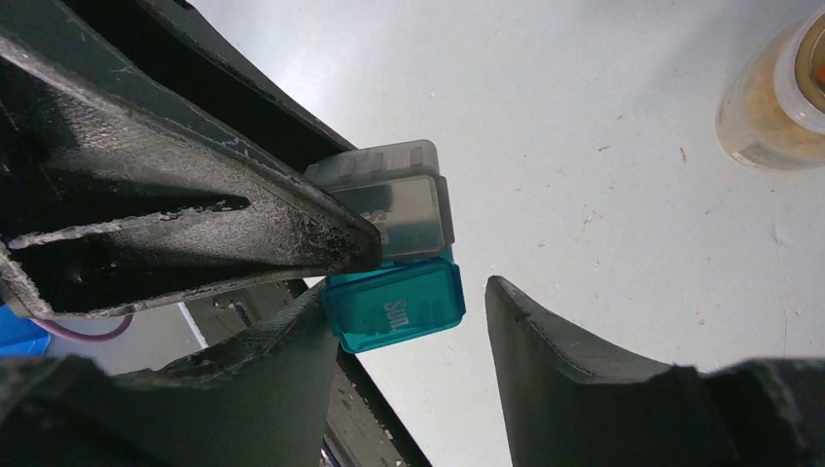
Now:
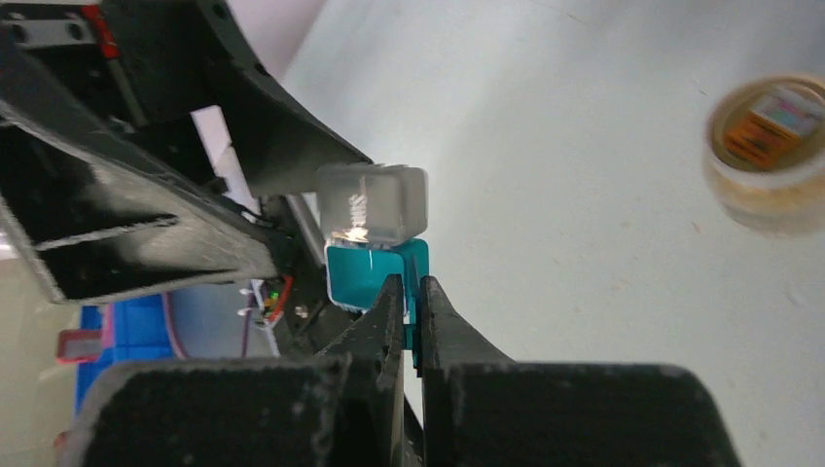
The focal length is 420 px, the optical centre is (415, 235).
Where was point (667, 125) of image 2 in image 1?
[662, 22]
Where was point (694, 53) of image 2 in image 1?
out of view
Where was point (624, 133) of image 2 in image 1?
[606, 30]
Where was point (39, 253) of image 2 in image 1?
moved
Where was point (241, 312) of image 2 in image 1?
hidden
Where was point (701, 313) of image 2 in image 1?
[679, 251]
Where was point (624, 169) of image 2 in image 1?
[603, 78]
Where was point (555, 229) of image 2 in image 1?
[516, 150]
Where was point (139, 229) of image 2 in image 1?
moved
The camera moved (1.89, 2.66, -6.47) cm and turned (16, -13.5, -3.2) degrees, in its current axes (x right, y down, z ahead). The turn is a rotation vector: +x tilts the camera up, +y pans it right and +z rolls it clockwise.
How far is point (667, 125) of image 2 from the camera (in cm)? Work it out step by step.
Match in image 1: (662, 22)
Lens distortion: small
Without the rotation = (662, 22) rotated by (-16, 13.5, 3.2) degrees = (794, 147)
Shift in x = 794 − 667 = 127 px
Pixels from centre = 794 − 415 = 379 px
Depth = (focal length × move right − pixels from centre × move ahead) / shift = (420 × 1.89 − 379 × (-6.47)) / 127 = (793.8 − (-2452.13)) / 127 = 3245.93 / 127 = 25.6 cm
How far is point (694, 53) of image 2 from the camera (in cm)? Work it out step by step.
Match in image 1: out of view, so can't triangulate
Depth ≈ 25.6 cm
